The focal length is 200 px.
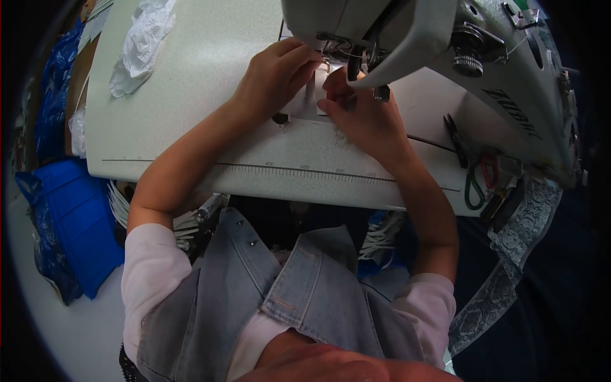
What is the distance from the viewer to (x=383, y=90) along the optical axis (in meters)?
0.123

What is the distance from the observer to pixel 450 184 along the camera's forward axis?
28.1 cm

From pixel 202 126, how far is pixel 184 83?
0.106m

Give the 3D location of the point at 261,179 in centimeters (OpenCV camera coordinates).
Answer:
(-6.2, -1.8, 27.8)

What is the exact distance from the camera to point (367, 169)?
10.77 inches

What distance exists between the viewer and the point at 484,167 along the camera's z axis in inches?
10.19

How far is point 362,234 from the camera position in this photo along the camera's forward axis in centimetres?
48.4

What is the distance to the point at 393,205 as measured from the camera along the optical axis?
0.297m

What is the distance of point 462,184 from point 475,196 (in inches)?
2.05

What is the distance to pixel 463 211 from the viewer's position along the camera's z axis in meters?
0.298

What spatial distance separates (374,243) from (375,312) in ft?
2.246

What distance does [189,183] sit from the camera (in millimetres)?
220

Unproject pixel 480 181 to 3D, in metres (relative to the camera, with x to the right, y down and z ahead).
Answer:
(0.349, -0.021, 0.271)

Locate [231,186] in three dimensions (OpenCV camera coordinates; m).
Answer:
(-0.111, -0.008, 0.282)

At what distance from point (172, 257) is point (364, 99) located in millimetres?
292

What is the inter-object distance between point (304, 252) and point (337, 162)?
5.42 inches

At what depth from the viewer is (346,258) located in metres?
0.449
